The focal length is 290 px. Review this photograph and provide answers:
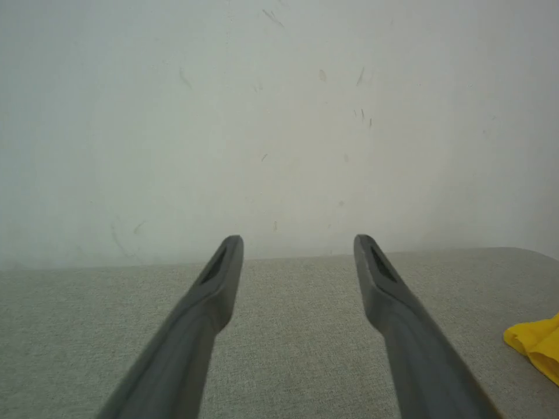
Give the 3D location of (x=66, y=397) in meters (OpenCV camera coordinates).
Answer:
(-0.151, 0.134, 0.213)

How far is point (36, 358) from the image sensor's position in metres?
0.243

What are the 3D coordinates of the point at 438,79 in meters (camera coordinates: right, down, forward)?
(0.276, -0.227, 0.467)

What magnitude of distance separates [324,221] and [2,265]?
1.781ft

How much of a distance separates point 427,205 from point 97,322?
579 mm

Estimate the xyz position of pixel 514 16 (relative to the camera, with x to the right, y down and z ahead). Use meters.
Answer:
(0.408, -0.339, 0.438)

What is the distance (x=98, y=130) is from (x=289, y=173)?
28.6 centimetres

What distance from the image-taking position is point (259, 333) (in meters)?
0.273

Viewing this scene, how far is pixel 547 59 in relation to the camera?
0.482 m

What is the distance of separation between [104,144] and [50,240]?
0.190m

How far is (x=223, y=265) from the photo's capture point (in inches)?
3.40

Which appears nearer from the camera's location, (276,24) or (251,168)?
(276,24)

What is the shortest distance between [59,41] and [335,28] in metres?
0.365

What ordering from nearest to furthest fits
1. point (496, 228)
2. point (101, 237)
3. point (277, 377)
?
1. point (277, 377)
2. point (101, 237)
3. point (496, 228)

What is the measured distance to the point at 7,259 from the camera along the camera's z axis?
0.488 m

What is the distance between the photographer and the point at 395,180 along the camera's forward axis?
1.778 feet

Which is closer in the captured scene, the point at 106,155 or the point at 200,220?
the point at 106,155

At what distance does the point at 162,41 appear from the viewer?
38.5 cm

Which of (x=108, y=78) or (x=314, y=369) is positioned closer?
(x=314, y=369)

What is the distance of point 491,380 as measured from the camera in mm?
229

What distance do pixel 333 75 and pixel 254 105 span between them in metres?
0.132

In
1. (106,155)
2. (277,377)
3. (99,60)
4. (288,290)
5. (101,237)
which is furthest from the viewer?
(101,237)

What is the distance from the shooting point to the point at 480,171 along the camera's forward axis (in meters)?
0.569
